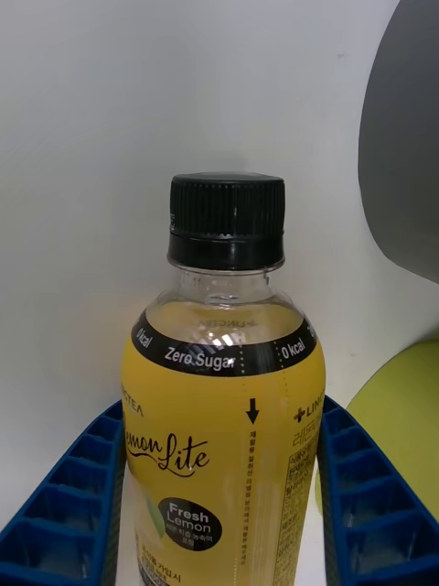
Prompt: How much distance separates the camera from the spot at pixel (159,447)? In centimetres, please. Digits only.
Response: 10.1

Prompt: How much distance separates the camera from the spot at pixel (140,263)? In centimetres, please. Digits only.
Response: 12.4

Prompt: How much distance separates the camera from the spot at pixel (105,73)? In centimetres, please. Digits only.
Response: 10.0

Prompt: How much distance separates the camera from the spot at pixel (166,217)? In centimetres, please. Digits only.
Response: 12.3

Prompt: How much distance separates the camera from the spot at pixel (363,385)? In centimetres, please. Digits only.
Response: 22.2

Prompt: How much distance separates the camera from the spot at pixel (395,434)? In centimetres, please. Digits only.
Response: 19.4

